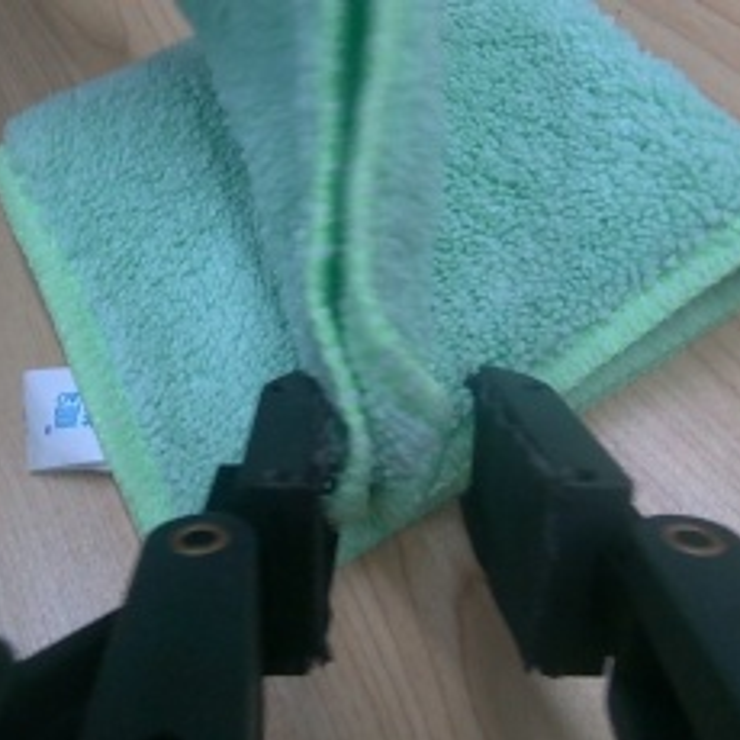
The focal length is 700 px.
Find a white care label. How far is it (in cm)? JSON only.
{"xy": [62, 442], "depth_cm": 14.1}
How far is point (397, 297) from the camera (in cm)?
9.9
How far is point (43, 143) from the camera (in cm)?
16.1
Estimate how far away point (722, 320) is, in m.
0.120
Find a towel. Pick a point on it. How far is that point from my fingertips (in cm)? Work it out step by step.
Where the fingertips would meet: at (395, 426), depth ~ 11.2 cm
Towel: at (384, 194), depth ~ 10.0 cm
Forward = object depth - fingertip depth = 10.0 - 11.2 = -1.2 cm
Right of the fingertips ~ -0.2 cm
Down from the fingertips ~ -3.4 cm
Total distance = sqrt(forward**2 + right**2 + down**2) = sqrt((-1.2)**2 + (-0.2)**2 + (-3.4)**2) = 3.6 cm
